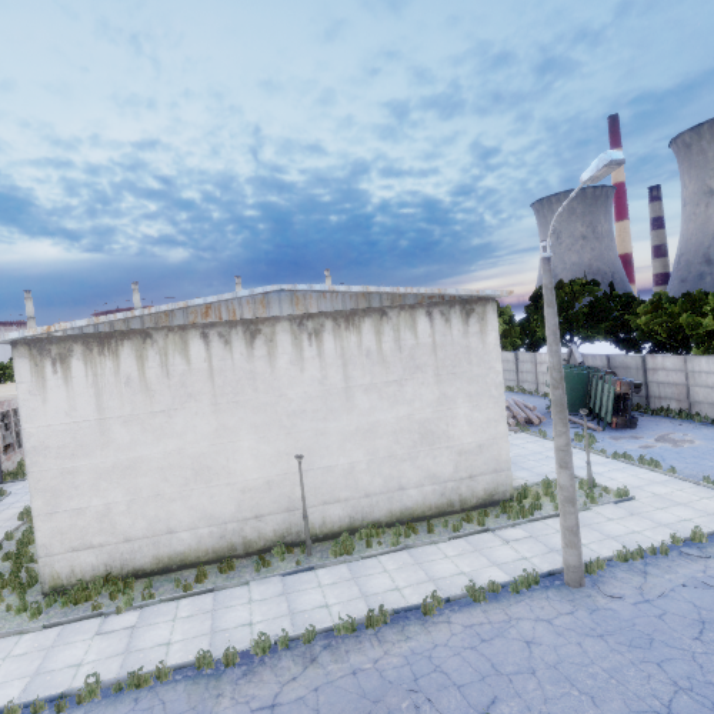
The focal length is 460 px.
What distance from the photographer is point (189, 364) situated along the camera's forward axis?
48.5ft

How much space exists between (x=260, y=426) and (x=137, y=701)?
7.79 m

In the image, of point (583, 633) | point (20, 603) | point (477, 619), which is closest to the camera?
point (583, 633)

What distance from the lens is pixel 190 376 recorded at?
48.6 feet

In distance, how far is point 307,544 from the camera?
15059mm

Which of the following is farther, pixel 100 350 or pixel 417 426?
pixel 417 426

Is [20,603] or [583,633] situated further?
[20,603]

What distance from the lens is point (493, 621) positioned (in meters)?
11.1

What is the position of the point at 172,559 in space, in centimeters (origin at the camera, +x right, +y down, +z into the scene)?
(-606, 660, 1479)

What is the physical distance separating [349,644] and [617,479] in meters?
14.2

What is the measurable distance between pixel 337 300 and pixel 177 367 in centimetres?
582

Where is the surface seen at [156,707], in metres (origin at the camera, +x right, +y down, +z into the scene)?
(-4.09, 7.12, 9.24)

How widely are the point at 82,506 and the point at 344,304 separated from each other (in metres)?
10.6

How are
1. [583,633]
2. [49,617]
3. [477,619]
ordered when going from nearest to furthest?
1. [583,633]
2. [477,619]
3. [49,617]

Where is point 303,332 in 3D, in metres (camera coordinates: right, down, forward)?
(-1.88, -0.85, 15.74)

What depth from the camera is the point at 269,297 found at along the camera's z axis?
15411 mm

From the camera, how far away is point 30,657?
11113 mm

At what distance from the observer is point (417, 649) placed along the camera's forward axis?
10340 millimetres

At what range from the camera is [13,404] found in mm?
32841

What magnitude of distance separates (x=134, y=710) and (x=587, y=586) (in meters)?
10.9

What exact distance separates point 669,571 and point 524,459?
1088 cm

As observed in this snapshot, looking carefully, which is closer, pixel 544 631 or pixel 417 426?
pixel 544 631

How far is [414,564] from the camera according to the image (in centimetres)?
1392
